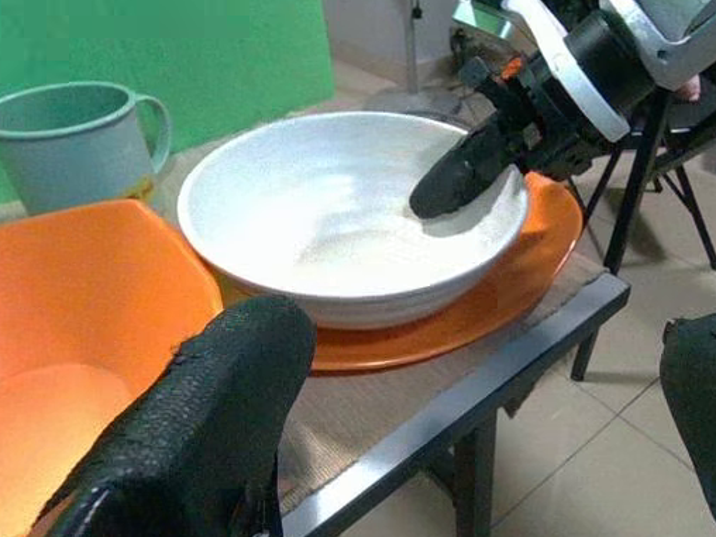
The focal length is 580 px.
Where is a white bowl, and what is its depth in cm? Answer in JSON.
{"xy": [296, 209], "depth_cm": 34.1}
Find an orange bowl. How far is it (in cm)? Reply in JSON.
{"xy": [93, 292], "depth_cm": 27.2}
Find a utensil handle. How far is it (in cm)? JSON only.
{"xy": [165, 124], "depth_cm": 41.2}
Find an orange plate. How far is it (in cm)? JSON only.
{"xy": [522, 278], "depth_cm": 33.0}
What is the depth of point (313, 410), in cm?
28.1
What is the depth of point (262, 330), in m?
0.080
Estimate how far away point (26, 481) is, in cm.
23.8
